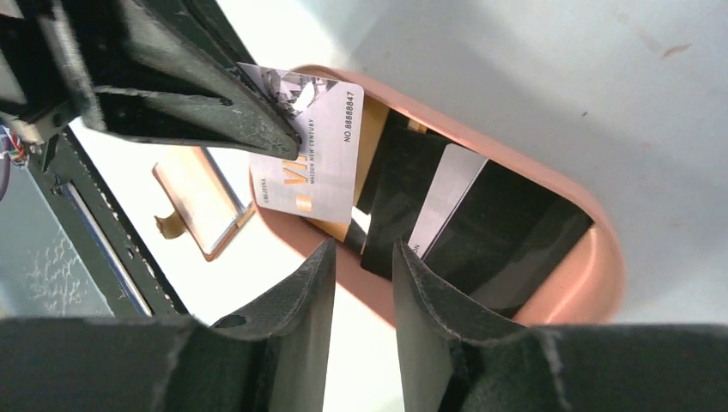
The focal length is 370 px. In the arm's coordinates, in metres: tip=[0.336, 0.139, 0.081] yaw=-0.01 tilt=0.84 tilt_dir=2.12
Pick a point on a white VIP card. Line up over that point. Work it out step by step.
White VIP card: at (301, 186)
Going straight down, the gripper lands at: (418, 219)
Offset right in the image ≈ -0.047 m
Offset up in the image ≈ 0.019 m
Image right, in the arm's axes = (cos(yaw), sin(yaw)) = (cos(-0.01), sin(-0.01)) = (1.000, -0.010)
Image up, in the arm's axes = (-sin(yaw), cos(yaw)) = (0.010, 1.000)
Move = offset right * image right + offset up * image up = -0.047 * (1.000, -0.010) + 0.019 * (0.010, 1.000) = (-0.047, 0.019) m
Goal = tip + move = (0.336, 0.139) + (-0.047, 0.019) = (0.289, 0.158) m
Length of the move = sqrt((-0.047)^2 + 0.019^2) = 0.051 m
Lined up to begin with (within 0.02 m)? 0.051 >= 0.02, so no
